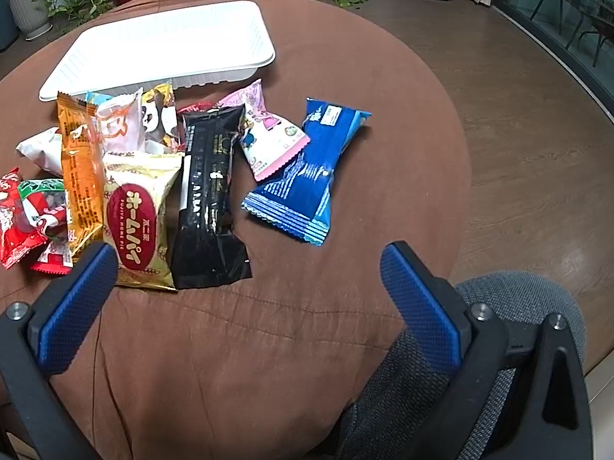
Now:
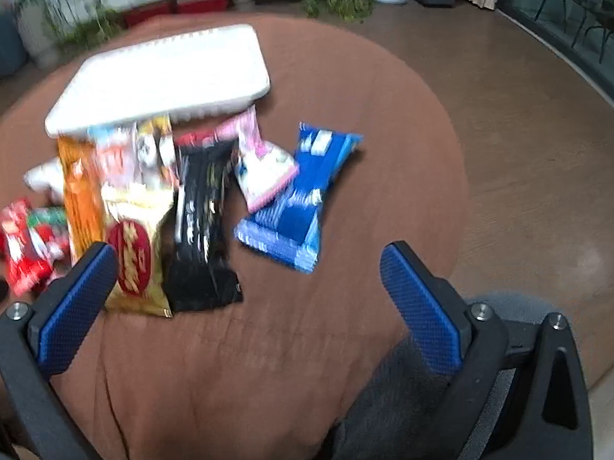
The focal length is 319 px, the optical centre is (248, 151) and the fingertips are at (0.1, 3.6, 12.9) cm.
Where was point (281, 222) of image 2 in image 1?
[291, 195]
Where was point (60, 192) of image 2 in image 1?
[56, 161]
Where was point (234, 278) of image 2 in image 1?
[243, 253]
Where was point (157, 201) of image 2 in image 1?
[163, 169]
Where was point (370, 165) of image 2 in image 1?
[377, 142]
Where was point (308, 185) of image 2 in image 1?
[319, 159]
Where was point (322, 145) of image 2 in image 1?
[331, 119]
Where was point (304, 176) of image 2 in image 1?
[314, 149]
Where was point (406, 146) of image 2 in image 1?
[412, 126]
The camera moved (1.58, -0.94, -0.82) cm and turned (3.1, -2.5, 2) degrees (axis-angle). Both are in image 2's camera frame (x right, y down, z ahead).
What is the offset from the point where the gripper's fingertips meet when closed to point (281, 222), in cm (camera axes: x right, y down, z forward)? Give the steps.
In image 1: (291, 195)
Lens distortion: small
Corrected for the turn = (291, 195) rotated by (-3.1, 2.5, -2) degrees = (308, 211)
Disparity in x = 308 − 281 = 27 px
Pixels from centre = 308 − 248 = 60 px
Depth = (focal length × move right − pixels from centre × move ahead) ÷ disparity = (319 × 1.58 − 60 × (-0.82)) ÷ 27 = (504.02 − (-49.2)) ÷ 27 = 553.22 ÷ 27 = 20.5 cm
Right of the camera = (x − centre x) × depth ÷ focal length = (281 − 248) × 20.5 ÷ 319 = 2.1 cm
Down from the camera = (y − centre y) × depth ÷ focal length = (222 − 151) × 20.5 ÷ 319 = 4.6 cm
Offset = (right, down, depth) − fingertips = (2.1, 4.6, 20.5) − (0.1, 3.6, 12.9) = (2.0, 1.0, 7.6) cm
Between the fingers? no
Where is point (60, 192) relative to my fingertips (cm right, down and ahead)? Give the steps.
In image 1: (56, 161)
Lens distortion: too large to triangulate
Estimated depth ≈ 24.4 cm
Right of the camera ≈ -16.6 cm
Down from the camera ≈ 3.7 cm
Offset = (right, down, depth) − fingertips = (-16.6, 3.7, 24.4) − (0.1, 3.6, 12.9) = (-16.7, 0.1, 11.5) cm
Between the fingers? no
